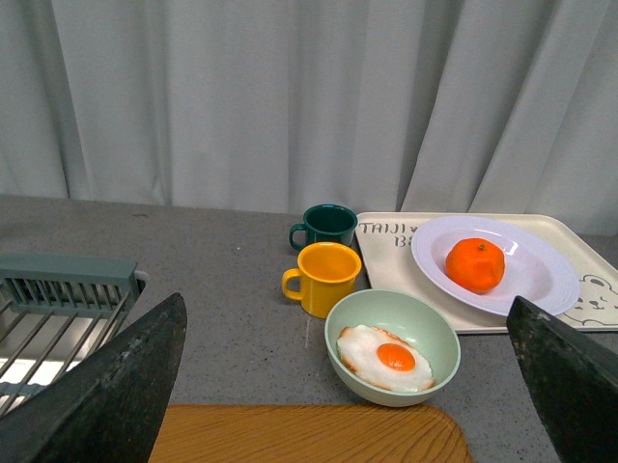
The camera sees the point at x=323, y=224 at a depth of 573 millimeters.
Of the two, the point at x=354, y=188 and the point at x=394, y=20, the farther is the point at x=354, y=188.
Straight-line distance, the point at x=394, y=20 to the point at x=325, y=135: 184 millimeters.
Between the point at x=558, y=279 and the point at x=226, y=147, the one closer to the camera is the point at x=558, y=279.
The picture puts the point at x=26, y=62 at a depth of 565 millimeters.
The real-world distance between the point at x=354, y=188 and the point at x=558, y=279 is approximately 330 millimeters.
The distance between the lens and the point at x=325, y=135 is 609 millimeters.
